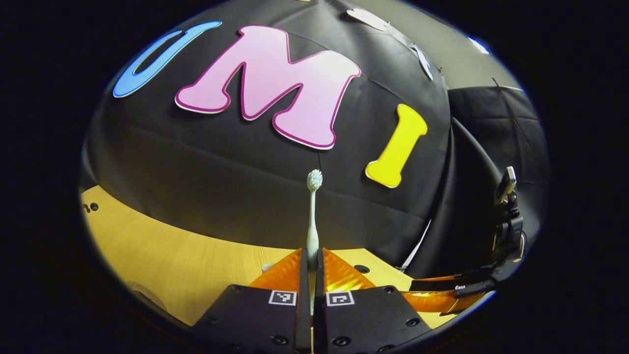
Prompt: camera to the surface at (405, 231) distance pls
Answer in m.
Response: 0.590

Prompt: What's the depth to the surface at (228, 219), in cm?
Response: 31.6

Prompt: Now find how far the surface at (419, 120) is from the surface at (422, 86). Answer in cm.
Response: 21.8

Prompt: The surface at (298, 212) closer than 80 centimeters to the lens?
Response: Yes

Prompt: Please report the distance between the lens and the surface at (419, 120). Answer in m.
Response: 0.450

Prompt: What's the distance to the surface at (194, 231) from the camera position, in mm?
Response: 292

